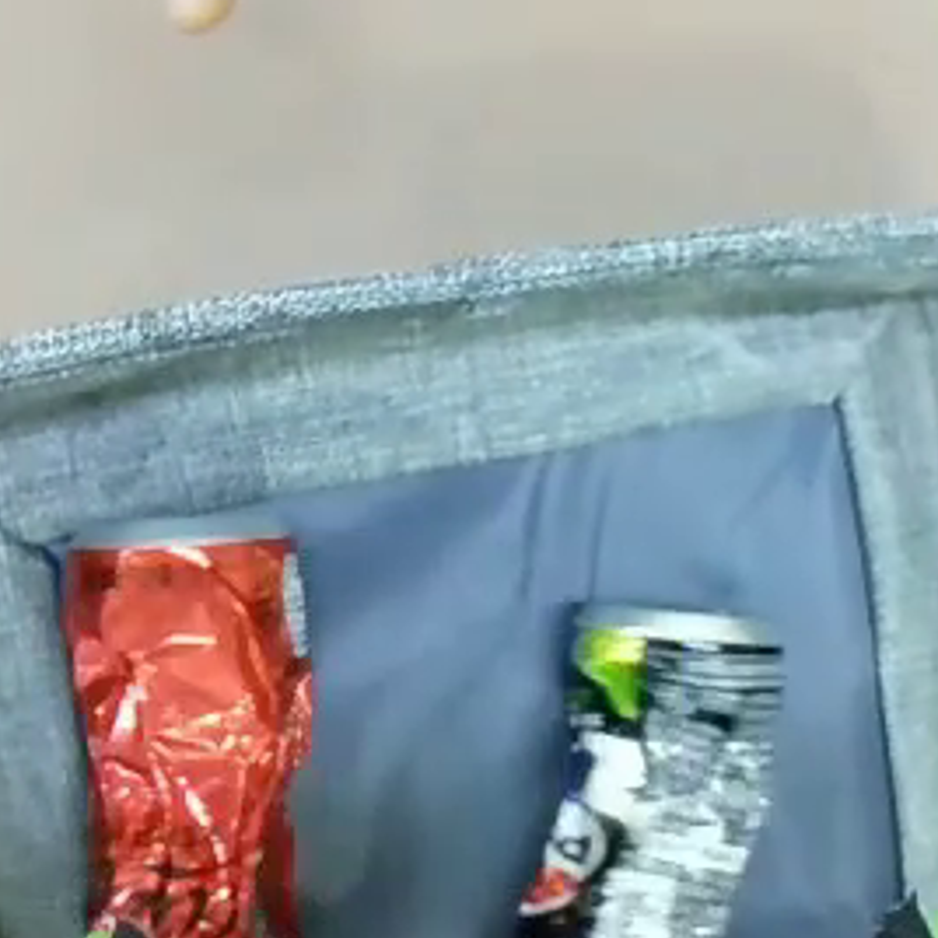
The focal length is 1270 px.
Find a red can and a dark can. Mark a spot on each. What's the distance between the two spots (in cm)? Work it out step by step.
Red can: at (190, 796), depth ≈ 27.6 cm
Dark can: at (656, 831), depth ≈ 29.0 cm
Gap in the image plane ≈ 10.6 cm
Depth gap = 29.0 − 27.6 = 1.4 cm
Total distance = √(gap in the image plane² + depth gap²) = √(10.6² + 1.4²) = 10.7 cm
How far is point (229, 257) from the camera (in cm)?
31.8
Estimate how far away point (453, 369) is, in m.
0.310
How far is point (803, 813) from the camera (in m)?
0.335
